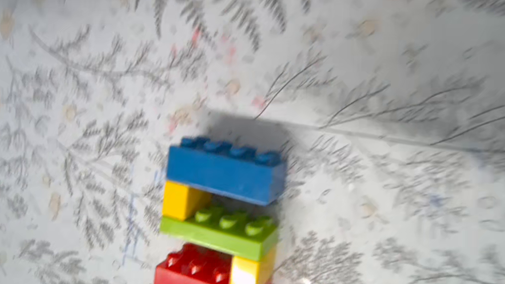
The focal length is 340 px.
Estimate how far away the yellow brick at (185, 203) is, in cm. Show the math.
True size ≈ 2.3 cm
Edges: (164, 197), (202, 208)
Size in the image = √((202 − 164)² + (208 − 197)²) = 40 px
Distance from the camera = focal length × true size ÷ size in the image = 340 × 2.3 ÷ 40 = 19.5 cm
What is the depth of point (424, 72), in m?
0.181
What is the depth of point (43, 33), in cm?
26.0
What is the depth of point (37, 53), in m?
0.262
